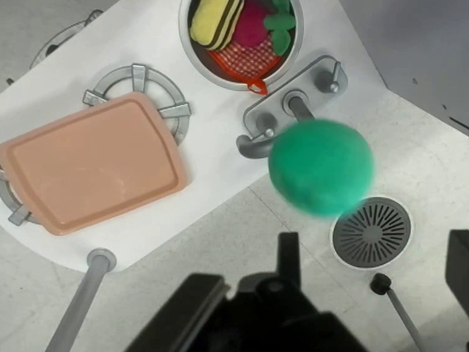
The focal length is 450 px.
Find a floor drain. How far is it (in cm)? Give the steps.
Position in the image: (370, 235)
Opposite edges: (339, 258), (406, 210)
Size in pixels = √((406 - 339)² + (258 - 210)²) = 82 px
Physical size ≈ 22.4 cm
Depth = focal length · physical size / size in pixels = 450 · 22.4 / 82 = 122.9 cm
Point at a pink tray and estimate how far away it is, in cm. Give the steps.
Position in the image: (91, 165)
Opposite edges: (17, 197), (169, 134)
Size in pixels = √((169 - 17)² + (197 - 134)²) = 165 px
Physical size ≈ 22.7 cm
Depth = focal length · physical size / size in pixels = 450 · 22.7 / 165 = 61.9 cm
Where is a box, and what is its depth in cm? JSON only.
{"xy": [447, 74], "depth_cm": 39.2}
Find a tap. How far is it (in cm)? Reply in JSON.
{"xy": [299, 104], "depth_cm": 60.4}
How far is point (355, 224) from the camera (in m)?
1.22
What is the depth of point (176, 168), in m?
0.64
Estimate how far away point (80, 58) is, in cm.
59.4
